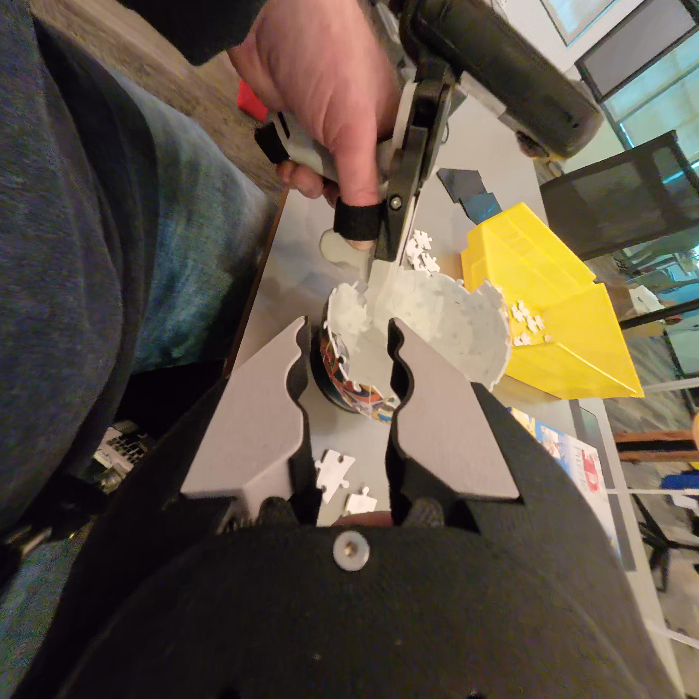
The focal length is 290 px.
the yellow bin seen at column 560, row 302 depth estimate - 573 mm
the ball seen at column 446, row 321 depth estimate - 225 mm
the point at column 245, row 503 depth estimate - 63 mm
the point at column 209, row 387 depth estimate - 326 mm
